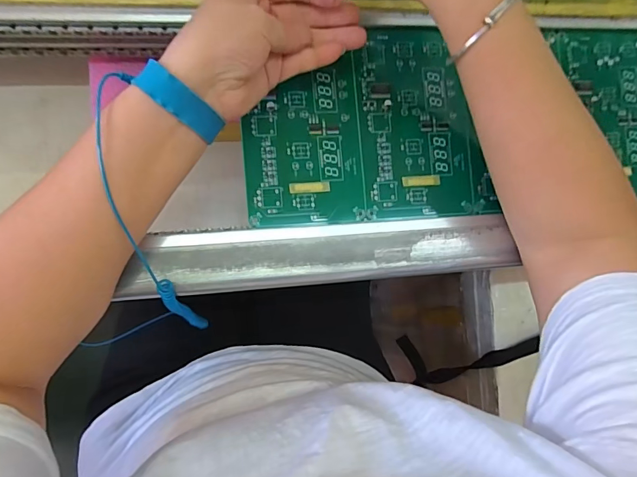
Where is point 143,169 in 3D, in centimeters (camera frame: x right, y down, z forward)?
(-11.1, -4.3, 26.9)

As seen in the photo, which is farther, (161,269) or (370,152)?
(370,152)

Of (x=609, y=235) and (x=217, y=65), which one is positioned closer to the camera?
(x=217, y=65)

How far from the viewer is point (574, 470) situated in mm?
228

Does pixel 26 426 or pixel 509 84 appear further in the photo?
pixel 509 84

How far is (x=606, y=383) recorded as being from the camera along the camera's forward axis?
0.836 ft

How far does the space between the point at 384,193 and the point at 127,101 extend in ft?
0.716

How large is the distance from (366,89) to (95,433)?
0.440 m

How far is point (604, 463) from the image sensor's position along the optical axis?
22.6cm

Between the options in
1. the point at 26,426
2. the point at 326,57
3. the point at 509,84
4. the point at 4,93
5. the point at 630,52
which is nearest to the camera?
the point at 26,426

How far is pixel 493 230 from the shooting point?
394 mm

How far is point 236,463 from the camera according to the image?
26.4cm

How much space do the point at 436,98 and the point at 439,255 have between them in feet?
0.480

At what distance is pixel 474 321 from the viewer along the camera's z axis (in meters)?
0.660

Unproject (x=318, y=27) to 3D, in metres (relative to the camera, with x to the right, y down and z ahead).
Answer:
(-0.001, -0.161, 0.344)

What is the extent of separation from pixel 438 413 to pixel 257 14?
0.988 ft

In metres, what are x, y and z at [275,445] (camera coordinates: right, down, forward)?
(-0.030, 0.144, 0.284)

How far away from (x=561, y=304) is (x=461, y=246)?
94mm

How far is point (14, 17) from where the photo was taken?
338 millimetres

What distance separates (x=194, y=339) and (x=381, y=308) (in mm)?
603

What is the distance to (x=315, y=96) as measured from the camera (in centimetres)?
38.4

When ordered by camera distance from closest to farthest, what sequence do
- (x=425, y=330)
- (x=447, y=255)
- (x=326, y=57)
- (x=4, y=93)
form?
(x=326, y=57)
(x=447, y=255)
(x=4, y=93)
(x=425, y=330)

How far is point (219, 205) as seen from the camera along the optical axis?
18.35 inches
